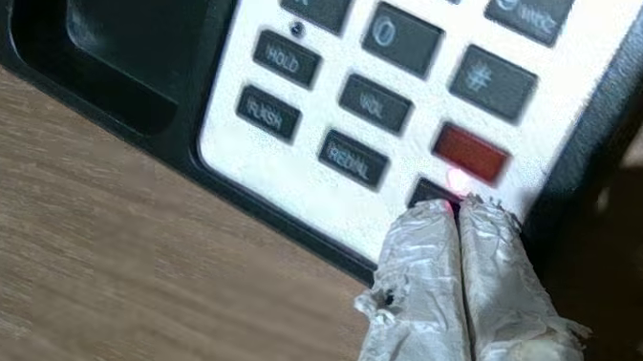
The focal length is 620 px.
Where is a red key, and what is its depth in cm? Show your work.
Location: (460, 147)
Edges: (438, 136), (500, 169)
Size in pixels = sqrt((500 - 438)**2 + (169 - 136)**2) = 70 px
Actual size ~ 1.4 cm
Distance from the camera = focal length * actual size / size in pixels = 620 * 1.4 / 70 = 12.4 cm
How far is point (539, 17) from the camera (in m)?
0.107
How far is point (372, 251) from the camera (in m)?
0.129
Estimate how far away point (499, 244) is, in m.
0.104
